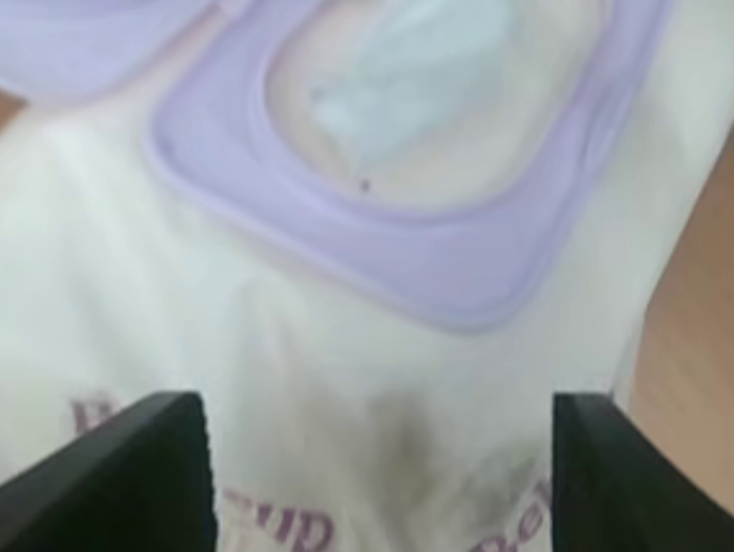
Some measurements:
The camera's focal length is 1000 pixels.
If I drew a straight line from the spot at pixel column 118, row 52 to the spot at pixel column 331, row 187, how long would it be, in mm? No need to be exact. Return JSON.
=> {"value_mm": 42}
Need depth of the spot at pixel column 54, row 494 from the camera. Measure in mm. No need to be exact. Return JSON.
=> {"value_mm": 93}
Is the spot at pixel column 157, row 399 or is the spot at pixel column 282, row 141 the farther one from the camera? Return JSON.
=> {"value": "spot at pixel column 282, row 141"}
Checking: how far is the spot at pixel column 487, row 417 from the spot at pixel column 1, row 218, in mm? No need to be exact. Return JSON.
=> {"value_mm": 79}
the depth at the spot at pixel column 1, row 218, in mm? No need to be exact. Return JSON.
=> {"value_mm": 154}
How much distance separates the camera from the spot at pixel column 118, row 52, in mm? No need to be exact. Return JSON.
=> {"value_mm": 164}
